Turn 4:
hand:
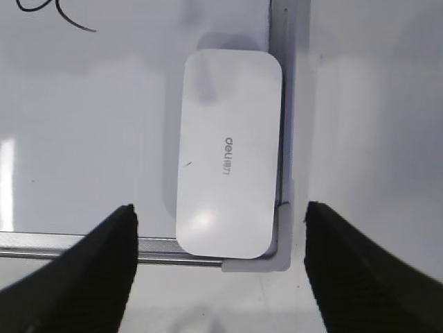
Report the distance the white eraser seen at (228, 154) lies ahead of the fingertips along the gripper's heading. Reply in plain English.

Along the tool axis, the white eraser seen at (228, 154) sits beyond the tool tip by 8.9 centimeters.

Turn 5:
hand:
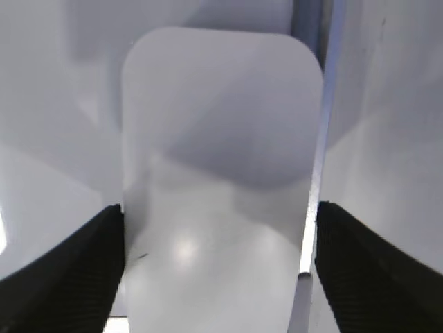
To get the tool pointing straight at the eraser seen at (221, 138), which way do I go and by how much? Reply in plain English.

Pointing the fingers straight at the eraser seen at (221, 138) calls for a shift of 0.1 centimeters right and 3.3 centimeters up.

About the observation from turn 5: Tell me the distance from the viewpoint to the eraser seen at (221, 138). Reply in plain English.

The eraser seen at (221, 138) sits 10.8 centimeters from the camera.

